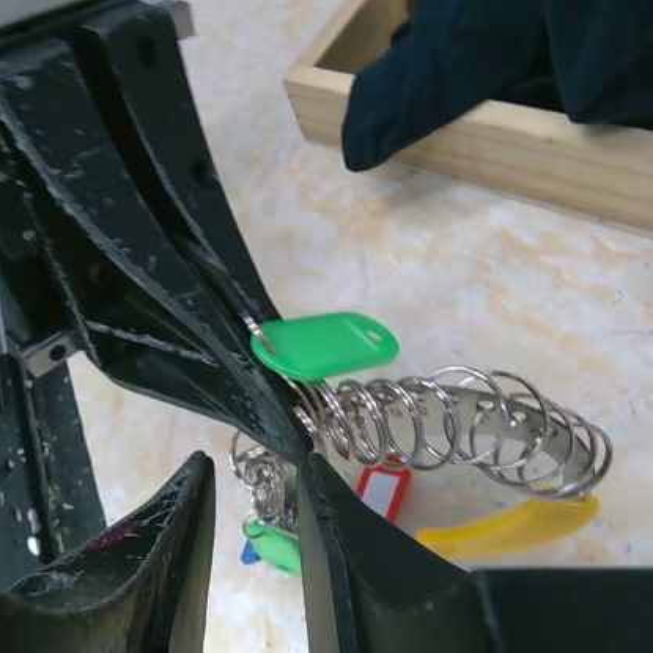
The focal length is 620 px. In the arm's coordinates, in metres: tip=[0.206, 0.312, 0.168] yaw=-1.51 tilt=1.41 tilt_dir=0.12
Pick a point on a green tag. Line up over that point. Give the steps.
Green tag: at (312, 348)
Spot straight below the gripper: (367, 591)
Error right in the image ≈ 0.014 m (as if seen from straight overhead; perspective puts the point's pixel left of the landing spot)
Error up in the image ≈ 0.030 m
Image right, in the arm's axes = (cos(yaw), sin(yaw)) = (cos(-1.51), sin(-1.51)) = (0.061, -0.998)
Image up, in the arm's axes = (-sin(yaw), cos(yaw)) = (0.998, 0.061)
Move = error right × image right + error up × image up = 0.014 × (0.061, -0.998) + 0.030 × (0.998, 0.061) = (0.031, -0.012) m
Target = tip + move = (0.206, 0.312) + (0.031, -0.012) = (0.237, 0.300) m
Distance to move = √(0.031² + (-0.012)²) = 0.033 m
Already lined up (within 0.02 m)? 0.033 ≥ 0.02, so no
